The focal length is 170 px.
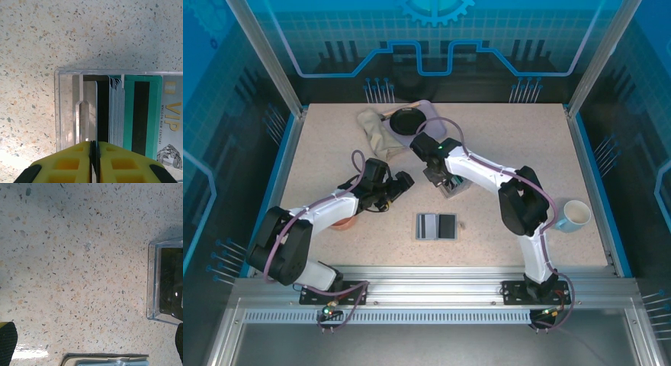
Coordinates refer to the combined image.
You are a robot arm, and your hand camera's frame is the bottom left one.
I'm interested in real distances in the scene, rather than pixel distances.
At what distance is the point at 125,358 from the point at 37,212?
19.9 centimetres

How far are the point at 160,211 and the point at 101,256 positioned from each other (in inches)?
4.21

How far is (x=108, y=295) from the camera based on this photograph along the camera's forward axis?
7.16 inches

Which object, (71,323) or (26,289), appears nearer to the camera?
(26,289)

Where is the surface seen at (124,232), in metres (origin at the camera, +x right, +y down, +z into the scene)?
(0.035, -0.044, 0.178)

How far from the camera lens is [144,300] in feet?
0.74

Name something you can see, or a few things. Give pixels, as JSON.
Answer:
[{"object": "clear tray", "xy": [172, 282]}]

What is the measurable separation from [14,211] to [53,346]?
0.381 ft

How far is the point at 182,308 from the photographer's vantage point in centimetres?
21.6

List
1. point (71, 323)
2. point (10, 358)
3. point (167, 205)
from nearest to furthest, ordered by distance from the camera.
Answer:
point (10, 358), point (71, 323), point (167, 205)

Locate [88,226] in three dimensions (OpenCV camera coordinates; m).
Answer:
(-0.002, -0.043, 0.150)

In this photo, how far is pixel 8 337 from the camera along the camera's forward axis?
8.6cm

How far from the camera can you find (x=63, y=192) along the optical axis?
0.13 m

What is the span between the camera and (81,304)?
16.3cm

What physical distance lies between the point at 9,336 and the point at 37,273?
55 millimetres

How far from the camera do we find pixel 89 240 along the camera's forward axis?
0.504ft

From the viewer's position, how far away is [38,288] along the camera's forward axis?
0.440 ft

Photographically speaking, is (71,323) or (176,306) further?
(176,306)
